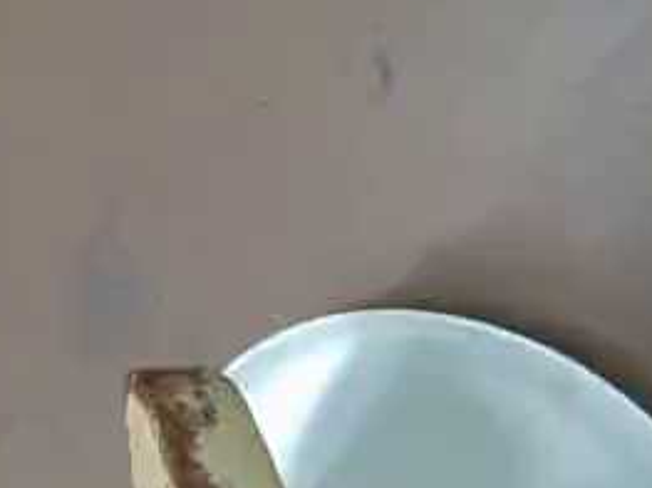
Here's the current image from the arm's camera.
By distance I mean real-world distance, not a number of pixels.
range the spot at pixel (630,454) to the spot at pixel (598,80) ... 9.0 cm
3D dist the spot at pixel (469,271) to the spot at pixel (330,23) ... 7.5 cm
sensor-to-spot at pixel (606,221) distance ... 23.8 cm
true distance the spot at pixel (606,221) to the spot at pixel (546,390) ... 4.4 cm
the spot at pixel (459,211) depth (from camera) ... 25.6 cm
depth of the spot at pixel (598,80) ... 23.3 cm
distance camera to the spot at pixel (469,271) ... 25.7 cm
